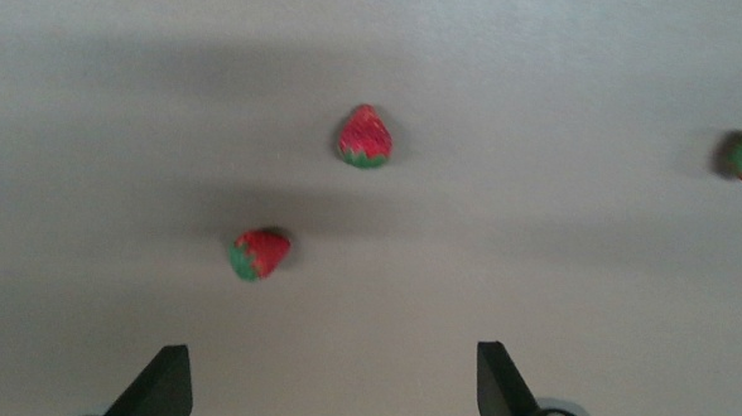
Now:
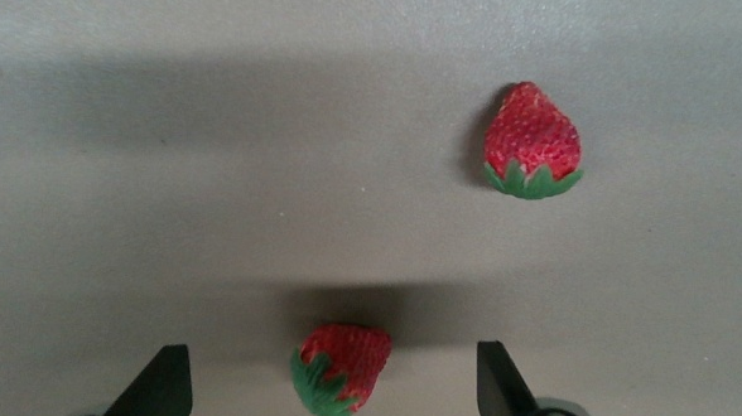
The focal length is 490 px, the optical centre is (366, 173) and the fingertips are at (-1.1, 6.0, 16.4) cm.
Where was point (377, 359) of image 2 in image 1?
[279, 250]
